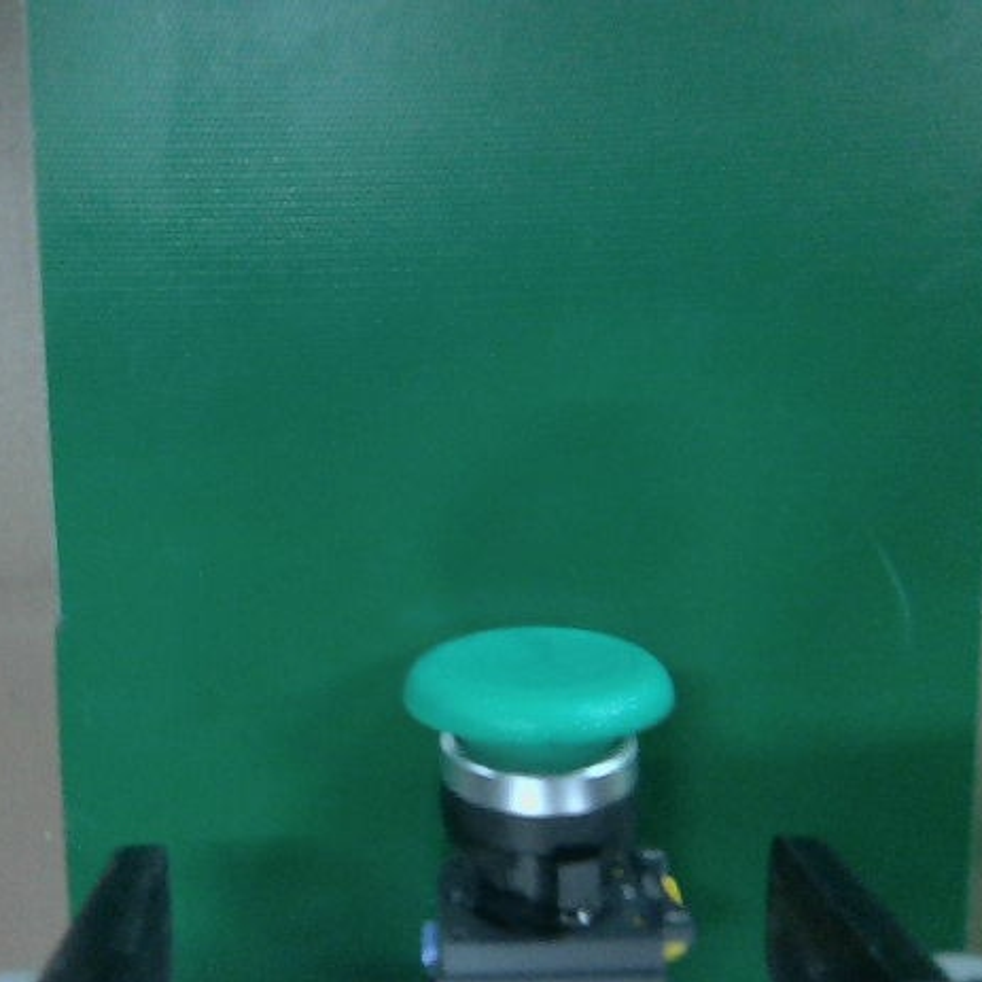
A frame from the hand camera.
<question>Left/right offset of the button at <539, 722> with respect to the end effector?</question>
<answer>Roughly 10 mm to the right for the button at <539, 722>.</answer>
